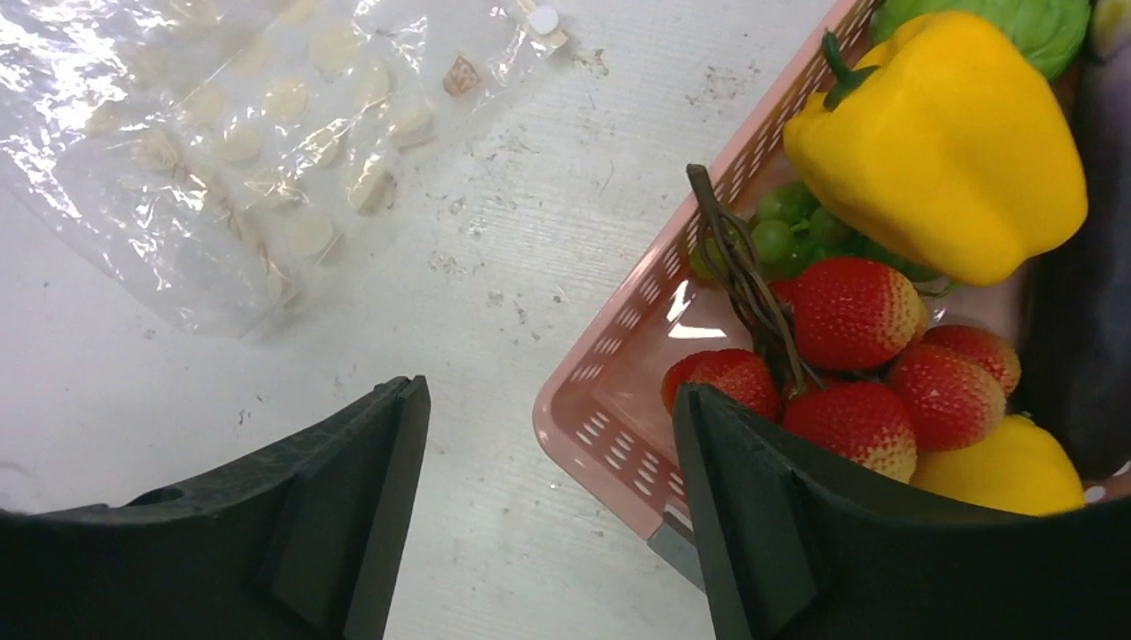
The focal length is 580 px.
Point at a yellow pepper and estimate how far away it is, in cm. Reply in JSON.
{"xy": [932, 152], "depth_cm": 17.6}
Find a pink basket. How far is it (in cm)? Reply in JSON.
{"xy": [618, 383], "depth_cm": 29.5}
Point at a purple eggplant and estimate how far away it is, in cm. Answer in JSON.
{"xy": [1074, 394], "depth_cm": 21.5}
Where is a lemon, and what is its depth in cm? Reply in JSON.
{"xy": [1011, 474], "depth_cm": 19.4}
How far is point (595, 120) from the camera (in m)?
0.305
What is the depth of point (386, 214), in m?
0.326
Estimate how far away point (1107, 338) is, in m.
0.208
